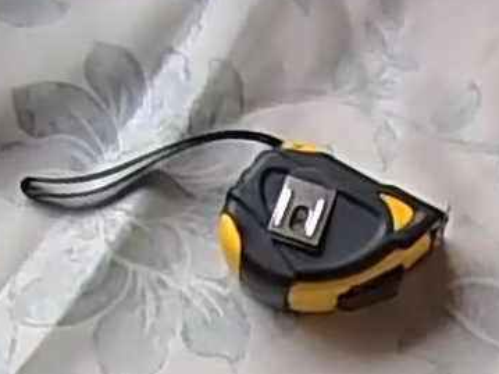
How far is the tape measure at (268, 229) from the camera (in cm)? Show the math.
Edges: (21, 182), (447, 221)
Physical span ≈ 19.0 cm
Span in the image = √((447 - 21)² + (221 - 182)²) = 428 px
Focal length ≈ 1060 px
Distance from the camera = focal length × physical span / span in the image = 1060 × 19.0 / 428 = 47.1 cm
